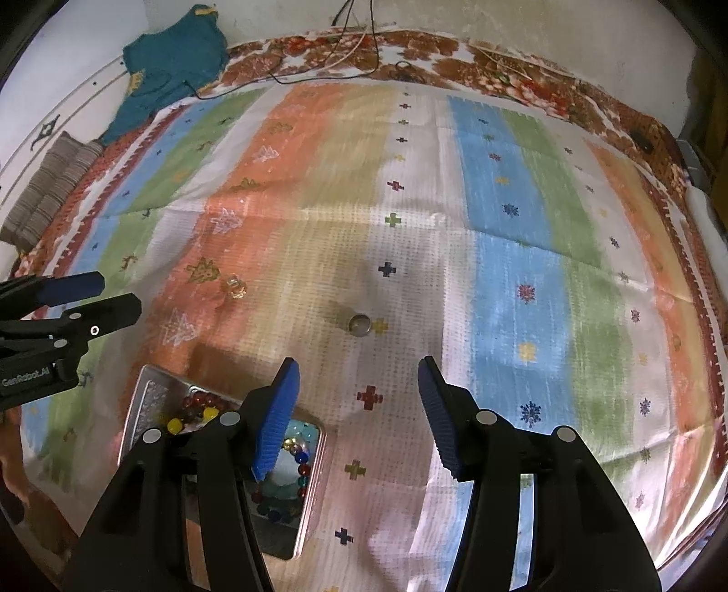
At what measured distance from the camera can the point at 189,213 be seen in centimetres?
29.5

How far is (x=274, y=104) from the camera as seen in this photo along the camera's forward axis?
0.418 m

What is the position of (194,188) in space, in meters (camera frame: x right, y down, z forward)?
(-0.237, -0.153, 0.319)

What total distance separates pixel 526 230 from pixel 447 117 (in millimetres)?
259

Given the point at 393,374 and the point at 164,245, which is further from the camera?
the point at 164,245

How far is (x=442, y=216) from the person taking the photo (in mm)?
271

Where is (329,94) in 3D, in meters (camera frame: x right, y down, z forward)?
(-0.065, -0.388, 0.429)

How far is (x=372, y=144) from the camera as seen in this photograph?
0.347 m

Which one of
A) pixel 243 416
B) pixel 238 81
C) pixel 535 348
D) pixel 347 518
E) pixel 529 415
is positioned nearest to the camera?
pixel 243 416

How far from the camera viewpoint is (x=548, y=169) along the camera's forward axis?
0.340m

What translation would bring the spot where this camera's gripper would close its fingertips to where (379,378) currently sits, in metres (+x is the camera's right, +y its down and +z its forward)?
(0.012, 0.027, 0.084)

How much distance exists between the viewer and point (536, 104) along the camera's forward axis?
46.3cm

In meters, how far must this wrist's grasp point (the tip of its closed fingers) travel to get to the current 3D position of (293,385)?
0.035

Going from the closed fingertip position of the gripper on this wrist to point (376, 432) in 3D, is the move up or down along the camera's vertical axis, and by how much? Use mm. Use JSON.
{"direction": "down", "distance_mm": 64}

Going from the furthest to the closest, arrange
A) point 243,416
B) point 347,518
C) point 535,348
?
point 535,348 → point 347,518 → point 243,416

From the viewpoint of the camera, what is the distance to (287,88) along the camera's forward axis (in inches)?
17.84

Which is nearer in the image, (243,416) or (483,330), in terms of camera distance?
(243,416)

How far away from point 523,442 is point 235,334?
9.16 inches

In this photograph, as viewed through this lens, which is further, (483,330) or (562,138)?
(562,138)

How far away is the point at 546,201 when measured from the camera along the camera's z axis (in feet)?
0.994

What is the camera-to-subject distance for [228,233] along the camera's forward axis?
0.283 meters

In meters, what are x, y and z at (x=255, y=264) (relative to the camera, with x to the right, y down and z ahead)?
(-0.107, -0.033, 0.265)

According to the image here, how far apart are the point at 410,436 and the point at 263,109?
55.3 centimetres

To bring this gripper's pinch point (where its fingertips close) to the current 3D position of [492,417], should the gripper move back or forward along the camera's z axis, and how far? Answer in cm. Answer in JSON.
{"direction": "back", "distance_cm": 5.3}

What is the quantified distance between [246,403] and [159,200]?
0.390 m

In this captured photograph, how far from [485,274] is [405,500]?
20.7 centimetres

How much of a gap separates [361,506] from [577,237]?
380 mm
